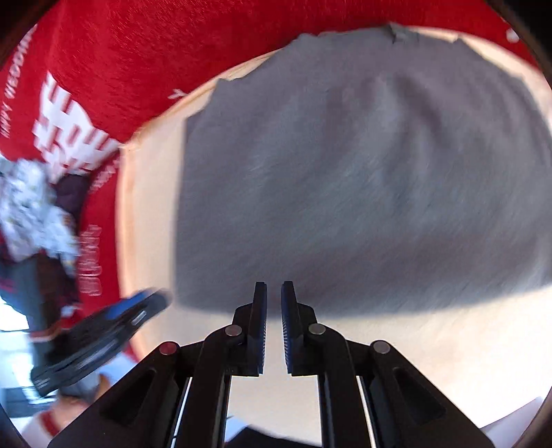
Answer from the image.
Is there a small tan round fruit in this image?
no

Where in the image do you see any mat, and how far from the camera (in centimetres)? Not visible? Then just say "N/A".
(x=431, y=344), 11.4 cm

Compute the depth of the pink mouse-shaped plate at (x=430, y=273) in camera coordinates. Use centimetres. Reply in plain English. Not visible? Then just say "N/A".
N/A

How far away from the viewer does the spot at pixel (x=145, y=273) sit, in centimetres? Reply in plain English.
About 29.0 cm from the camera.

